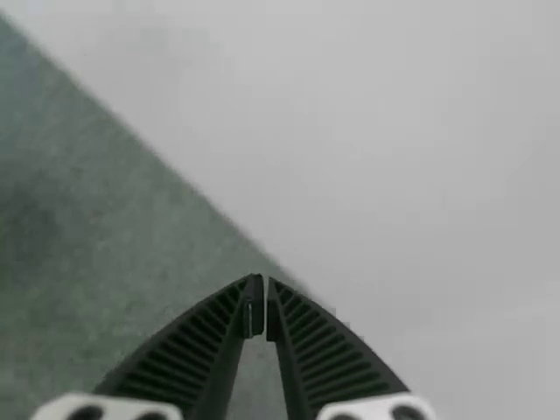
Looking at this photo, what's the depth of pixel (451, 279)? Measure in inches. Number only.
22.1
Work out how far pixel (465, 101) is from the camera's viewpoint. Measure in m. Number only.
0.403
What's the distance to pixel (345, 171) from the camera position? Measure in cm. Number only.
48.6
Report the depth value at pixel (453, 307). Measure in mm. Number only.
581
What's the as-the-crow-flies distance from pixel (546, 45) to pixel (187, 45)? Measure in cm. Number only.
35.2
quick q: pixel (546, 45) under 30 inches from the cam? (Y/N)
Y
